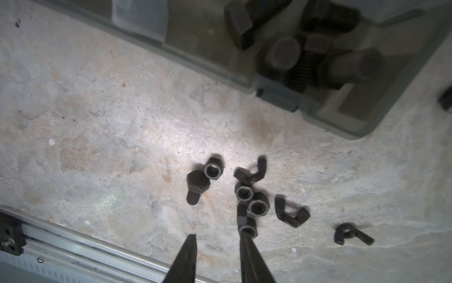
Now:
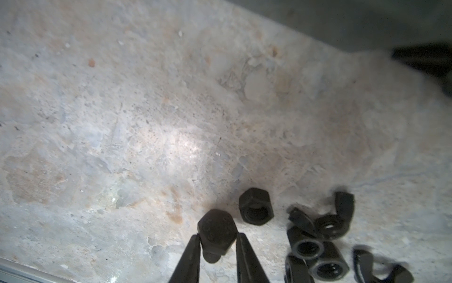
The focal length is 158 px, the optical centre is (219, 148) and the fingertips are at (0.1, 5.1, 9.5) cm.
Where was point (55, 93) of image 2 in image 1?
[101, 100]
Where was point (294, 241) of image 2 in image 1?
[236, 188]
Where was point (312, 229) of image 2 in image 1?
[245, 180]
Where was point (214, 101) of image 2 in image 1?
[188, 106]
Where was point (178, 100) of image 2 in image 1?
[169, 105]
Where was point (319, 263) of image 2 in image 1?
[251, 202]
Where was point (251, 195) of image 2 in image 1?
[211, 160]
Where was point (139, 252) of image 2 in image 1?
[142, 207]
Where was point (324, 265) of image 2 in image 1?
[255, 204]
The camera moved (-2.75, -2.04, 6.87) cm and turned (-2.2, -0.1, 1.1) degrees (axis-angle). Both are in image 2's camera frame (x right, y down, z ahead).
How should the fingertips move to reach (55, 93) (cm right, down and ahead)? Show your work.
In image 1: (101, 100)
Lens distortion: small
With the camera's turn undone = (101, 100) rotated by (2.2, 0.1, -1.1) degrees = (99, 96)
Disparity in x = 99 - 55 = 44 px
Pixels from centre = 99 - 219 = -120 px
Depth = (focal length × move right - pixels from centre × move ahead) / disparity = (158 × (-2.75) - (-120) × 6.87) / 44 = (-434.5 - (-824.4)) / 44 = 389.9 / 44 = 8.9 cm
Right of the camera = (x - centre x) × depth / focal length = (55 - 219) × 8.9 / 158 = -9.2 cm
Down from the camera = (y - centre y) × depth / focal length = (93 - 148) × 8.9 / 158 = -3.1 cm
From the fingertips = (right, down, depth) - fingertips = (-9.2, -3.1, 8.9) - (0.1, 5.1, 9.5) = (-9.3, -8.2, -0.6) cm
Between the fingers? no
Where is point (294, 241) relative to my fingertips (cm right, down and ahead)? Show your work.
In image 1: (236, 188)
Lens distortion: small
With the camera's turn undone = (236, 188) rotated by (2.2, 0.1, -1.1) degrees = (237, 181)
Disparity in y = 181 - 241 = -60 px
Pixels from centre = 181 - 148 = 33 px
Depth = (focal length × move down - pixels from centre × move ahead) / disparity = (158 × (-2.04) - 33 × 6.87) / (-60) = (-322.32 - 226.71) / (-60) = -549.03 / (-60) = 9.2 cm
Right of the camera ≈ 4.4 cm
Down from the camera ≈ 5.0 cm
From the fingertips = (right, down, depth) - fingertips = (4.4, 5.0, 9.2) - (0.1, 5.1, 9.5) = (4.3, -0.1, -0.3) cm
Between the fingers? maybe
